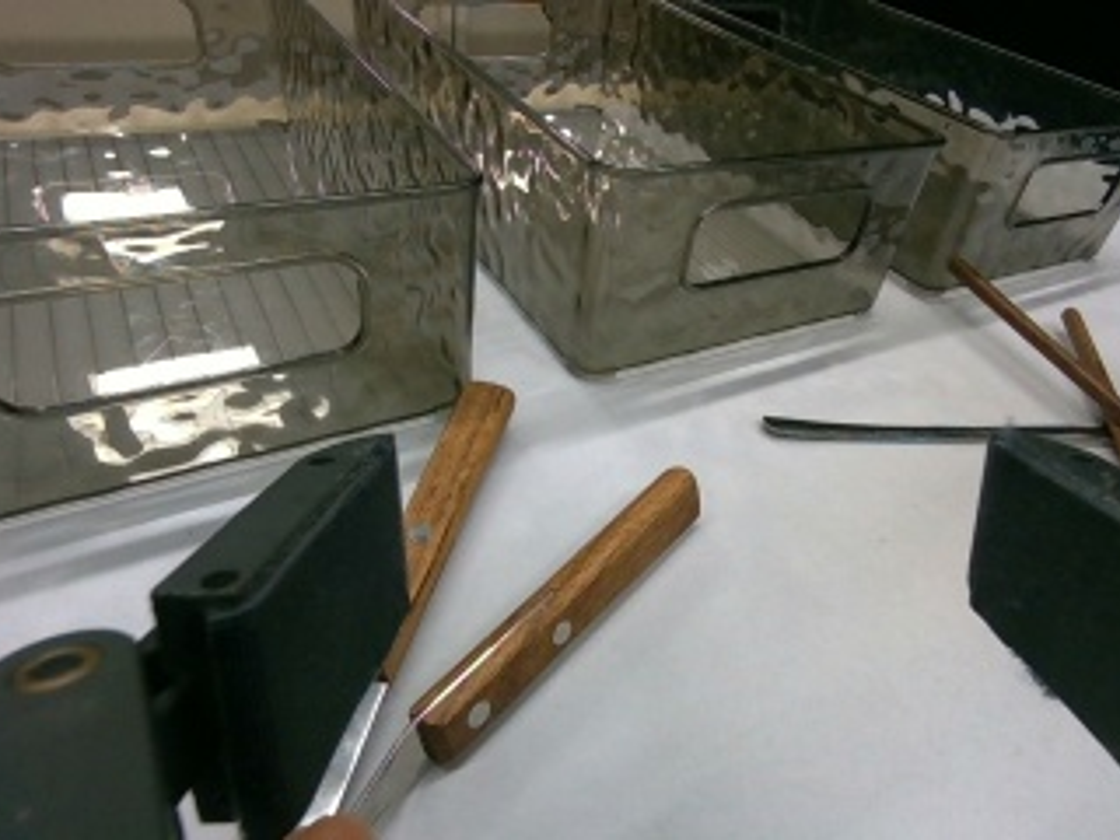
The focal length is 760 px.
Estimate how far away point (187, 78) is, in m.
0.365
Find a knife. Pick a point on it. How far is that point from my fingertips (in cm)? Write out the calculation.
Where the fingertips would meet: at (694, 470), depth: about 11.4 cm
Knife: at (474, 694), depth: about 15.8 cm
Forward = object depth - fingertip depth = 15.8 - 11.4 = 4.4 cm
Right of the fingertips: about -4.2 cm
Down from the fingertips: about 4.9 cm
Straight-line distance = sqrt(forward^2 + right^2 + down^2) = sqrt(4.4^2 + (-4.2)^2 + 4.9^2) = 7.8 cm
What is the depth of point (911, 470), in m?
0.254
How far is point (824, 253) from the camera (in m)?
0.298
